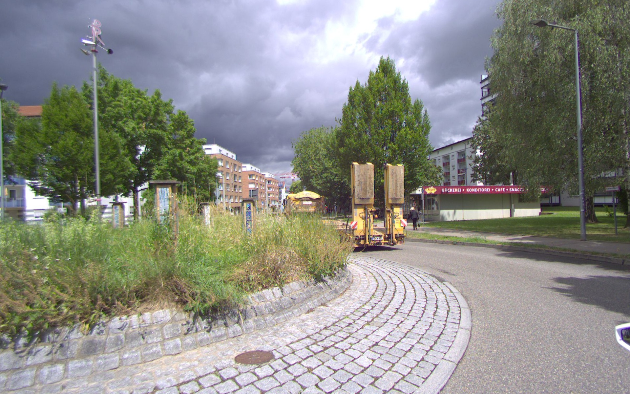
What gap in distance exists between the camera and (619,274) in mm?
7372

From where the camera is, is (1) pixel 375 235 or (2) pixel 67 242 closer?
(2) pixel 67 242

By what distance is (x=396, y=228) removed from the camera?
1295 cm

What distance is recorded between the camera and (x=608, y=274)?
24.1 feet

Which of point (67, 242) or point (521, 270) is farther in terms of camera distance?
point (521, 270)

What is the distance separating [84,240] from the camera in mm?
3725

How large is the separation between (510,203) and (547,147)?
1844 centimetres

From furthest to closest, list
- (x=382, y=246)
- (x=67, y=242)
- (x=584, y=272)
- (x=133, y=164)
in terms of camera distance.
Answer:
(x=133, y=164) → (x=382, y=246) → (x=584, y=272) → (x=67, y=242)

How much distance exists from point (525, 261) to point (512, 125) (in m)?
11.6

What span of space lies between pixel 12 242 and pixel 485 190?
34.8 m

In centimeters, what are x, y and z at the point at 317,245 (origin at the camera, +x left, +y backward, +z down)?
(0, -568, 78)

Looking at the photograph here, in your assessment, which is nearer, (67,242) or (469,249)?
(67,242)

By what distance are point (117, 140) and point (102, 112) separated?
484cm

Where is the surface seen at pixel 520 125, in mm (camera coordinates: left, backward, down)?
(-11381, -18138, -3962)

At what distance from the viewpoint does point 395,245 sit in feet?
44.6

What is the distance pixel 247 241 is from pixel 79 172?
19094 millimetres

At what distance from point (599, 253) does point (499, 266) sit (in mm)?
4158

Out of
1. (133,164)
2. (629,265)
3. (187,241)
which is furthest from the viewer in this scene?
(133,164)

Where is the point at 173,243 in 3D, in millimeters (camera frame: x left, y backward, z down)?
(1898, -4266, 558)

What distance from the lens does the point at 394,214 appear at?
42.6 feet

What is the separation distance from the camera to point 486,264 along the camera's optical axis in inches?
345

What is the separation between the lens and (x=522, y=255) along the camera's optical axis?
10.4 metres

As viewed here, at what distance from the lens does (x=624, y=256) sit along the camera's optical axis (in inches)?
360
